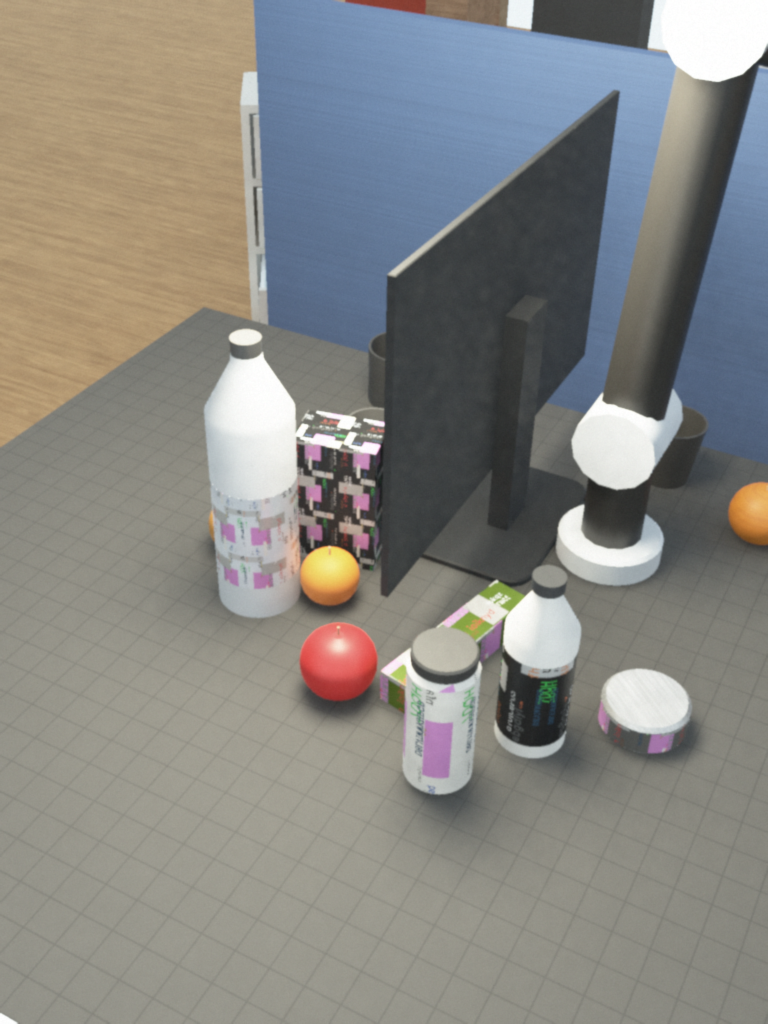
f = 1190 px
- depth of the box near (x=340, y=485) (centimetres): 127
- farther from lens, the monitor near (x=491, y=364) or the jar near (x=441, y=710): monitor
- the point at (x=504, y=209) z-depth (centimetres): 114
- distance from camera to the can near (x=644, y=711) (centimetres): 112
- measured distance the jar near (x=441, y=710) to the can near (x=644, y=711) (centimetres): 23
